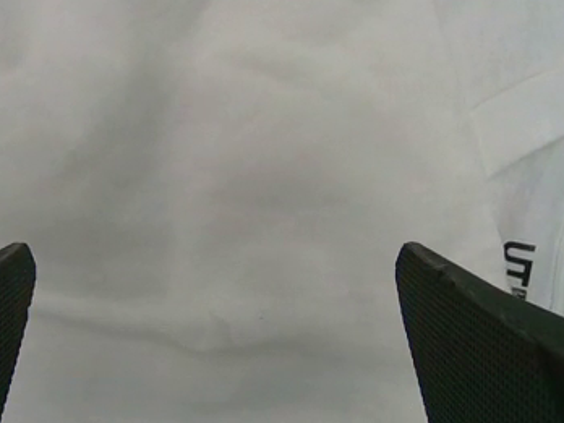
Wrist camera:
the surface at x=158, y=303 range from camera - 9.2 inches
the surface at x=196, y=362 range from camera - 9.4 inches
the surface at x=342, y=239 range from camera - 9.1 inches
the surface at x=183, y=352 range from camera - 9.3 inches
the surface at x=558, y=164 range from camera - 9.0 inches
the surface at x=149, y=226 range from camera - 8.9 inches
